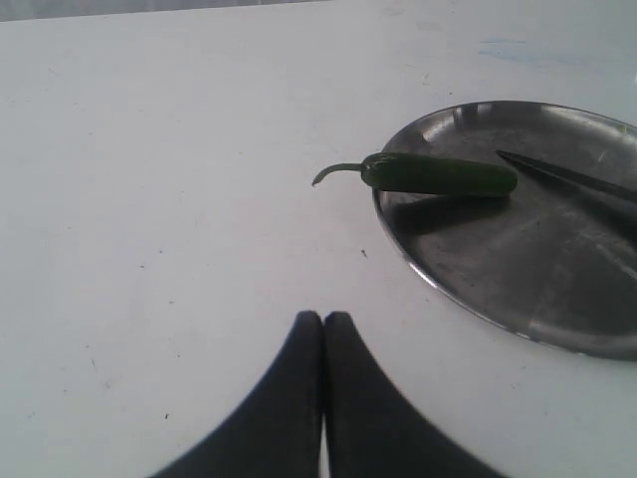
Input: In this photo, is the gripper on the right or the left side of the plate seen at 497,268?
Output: left
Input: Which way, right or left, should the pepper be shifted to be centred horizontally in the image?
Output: left
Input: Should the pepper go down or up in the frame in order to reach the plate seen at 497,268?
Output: down
